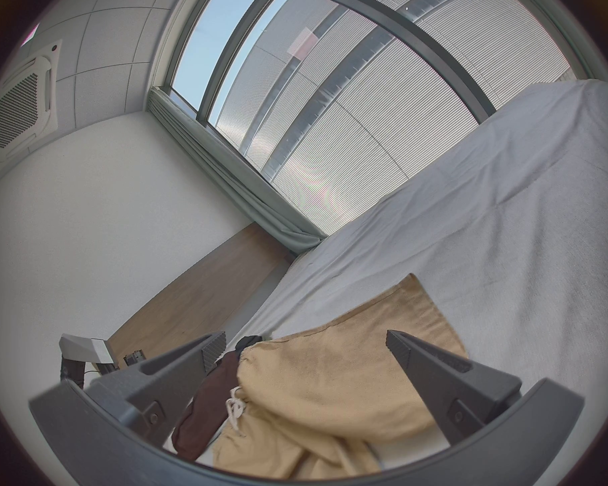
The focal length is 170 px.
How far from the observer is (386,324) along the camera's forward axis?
0.237 m

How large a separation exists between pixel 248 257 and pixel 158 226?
0.668 meters

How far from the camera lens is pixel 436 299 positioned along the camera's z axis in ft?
0.675

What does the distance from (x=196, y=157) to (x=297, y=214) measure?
1.026 meters

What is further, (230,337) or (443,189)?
(230,337)

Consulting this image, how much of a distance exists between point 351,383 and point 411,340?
0.178 m

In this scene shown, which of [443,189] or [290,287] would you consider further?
[290,287]

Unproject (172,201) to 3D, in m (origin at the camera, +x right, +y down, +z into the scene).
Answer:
(-0.972, -0.313, 1.073)

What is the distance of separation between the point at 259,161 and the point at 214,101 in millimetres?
769

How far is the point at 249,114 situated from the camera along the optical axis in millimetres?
1142

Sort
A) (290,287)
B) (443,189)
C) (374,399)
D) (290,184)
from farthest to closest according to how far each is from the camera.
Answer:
1. (290,184)
2. (290,287)
3. (443,189)
4. (374,399)

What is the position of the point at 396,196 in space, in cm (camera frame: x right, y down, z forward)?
(43.8, -22.0, 74.5)

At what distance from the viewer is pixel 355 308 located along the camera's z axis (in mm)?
335

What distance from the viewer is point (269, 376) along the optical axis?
29.3cm

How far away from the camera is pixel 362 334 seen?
0.830ft

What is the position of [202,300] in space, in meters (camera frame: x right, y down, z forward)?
(-0.589, 0.332, 0.886)

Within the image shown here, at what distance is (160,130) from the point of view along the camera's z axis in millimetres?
1264

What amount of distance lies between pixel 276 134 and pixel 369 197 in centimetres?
79.8

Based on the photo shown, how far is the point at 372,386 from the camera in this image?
0.522ft

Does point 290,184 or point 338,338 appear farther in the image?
point 290,184

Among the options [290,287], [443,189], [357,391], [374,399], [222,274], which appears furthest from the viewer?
[222,274]

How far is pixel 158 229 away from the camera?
932 millimetres

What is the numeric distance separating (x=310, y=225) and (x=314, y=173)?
0.363 metres
